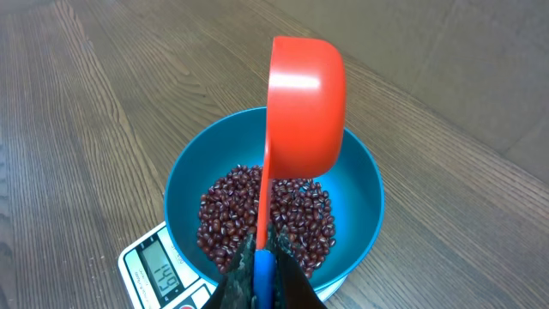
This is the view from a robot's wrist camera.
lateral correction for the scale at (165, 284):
Left
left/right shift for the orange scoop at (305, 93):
Right by 1.2 cm
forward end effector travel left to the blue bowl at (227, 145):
18.2 cm
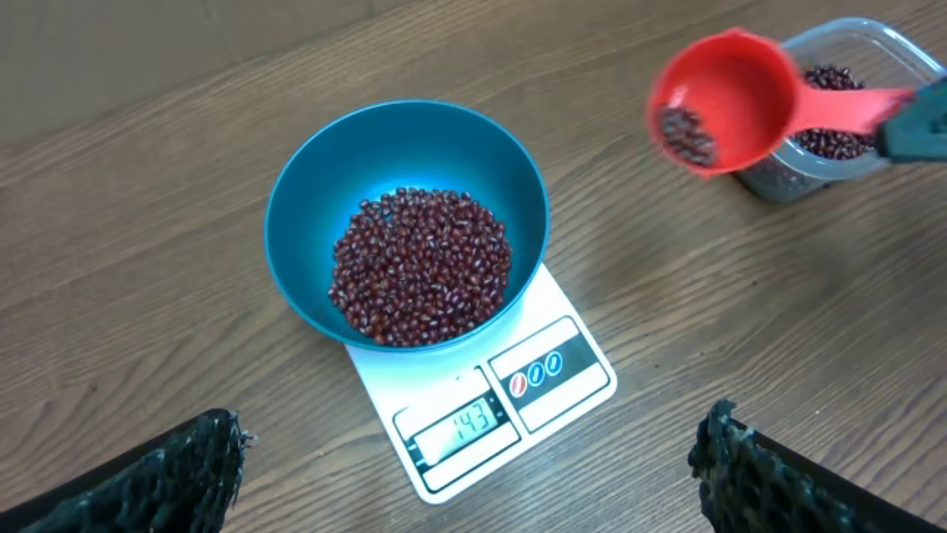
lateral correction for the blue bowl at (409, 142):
Left
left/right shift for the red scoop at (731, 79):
Right by 11.9 cm
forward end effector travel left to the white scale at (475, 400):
17.9 cm
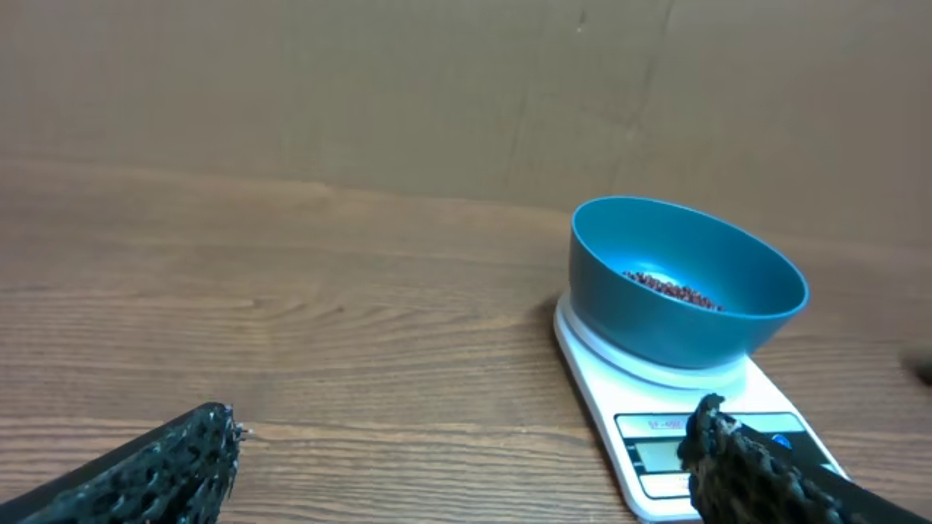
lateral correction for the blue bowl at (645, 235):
Right
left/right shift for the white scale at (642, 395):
Right by 12.0 cm
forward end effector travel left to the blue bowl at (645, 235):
32.3 cm
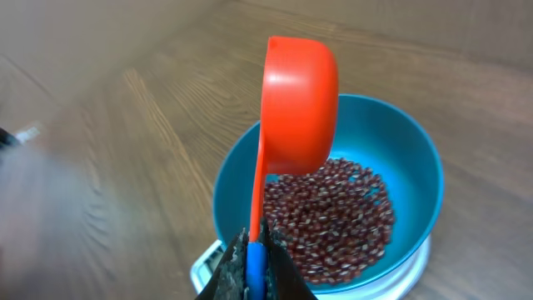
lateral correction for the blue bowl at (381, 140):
Right
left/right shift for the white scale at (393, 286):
Right by 9.8 cm
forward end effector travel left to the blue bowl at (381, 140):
14.9 cm
